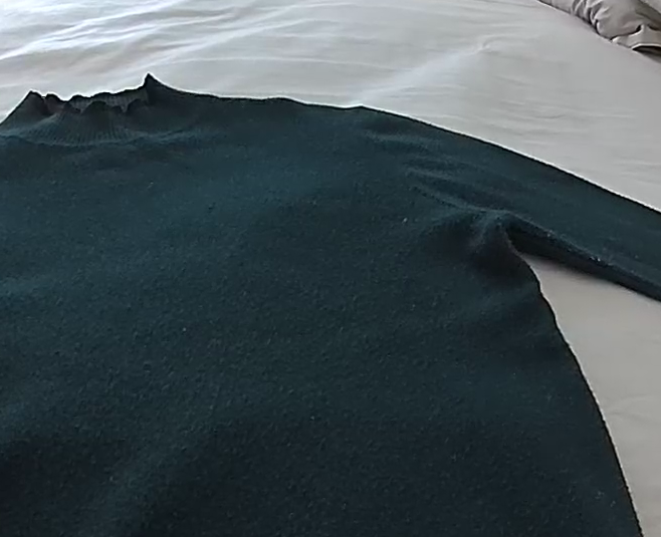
Operator: In this picture, how far from the camera is point (x=236, y=33)?
A. 1080 mm B. 628 mm C. 1858 mm
Robot: B
Operator: How far away from the viewer does point (x=382, y=278) sit?
A. 317 mm B. 154 mm
Robot: A
Operator: What's the distance from my viewpoint to point (x=85, y=208)?
A. 345 mm B. 816 mm C. 224 mm D. 531 mm
Robot: A
Operator: Which would the camera see as farther away: point (x=158, y=221) or point (x=92, y=450)?
A. point (x=158, y=221) B. point (x=92, y=450)
Robot: A
Operator: Q: distance between point (x=158, y=250) and point (x=659, y=273)?
A. 305 mm B. 470 mm C. 198 mm
Robot: A
Operator: How long would a straight line from point (x=158, y=221) to point (x=382, y=278) be?
A. 86 mm B. 128 mm
Robot: B
Operator: Tell me the distance from the viewpoint to point (x=659, y=273).
A. 360 mm B. 637 mm
Robot: A
